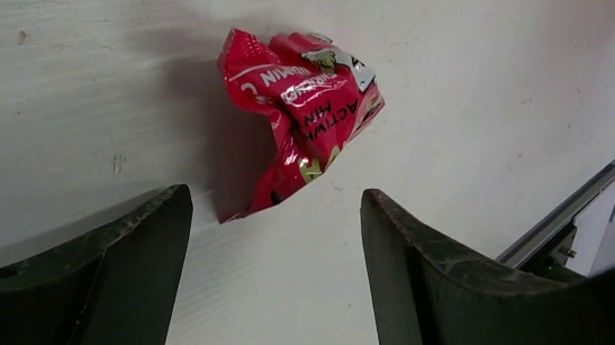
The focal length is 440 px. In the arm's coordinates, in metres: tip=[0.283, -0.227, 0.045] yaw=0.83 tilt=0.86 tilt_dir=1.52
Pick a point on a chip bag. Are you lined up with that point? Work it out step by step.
Chip bag: at (318, 96)
Where the gripper would land if lowered straight down: (273, 197)
Error right in the image ≈ 0.006 m
Error up in the image ≈ 0.037 m
Image right, in the arm's axes = (cos(yaw), sin(yaw)) = (cos(0.83), sin(0.83)) = (0.675, 0.738)
Image up, in the arm's axes = (-sin(yaw), cos(yaw)) = (-0.738, 0.675)
Move = error right × image right + error up × image up = 0.006 × (0.675, 0.738) + 0.037 × (-0.738, 0.675) = (-0.023, 0.029) m
New position = tip + move = (0.283, -0.227) + (-0.023, 0.029) = (0.260, -0.198) m
Length of the move = √((-0.023)² + 0.029²) = 0.037 m
Lined up (within 0.02 m)? 0.037 ≥ 0.02, so no
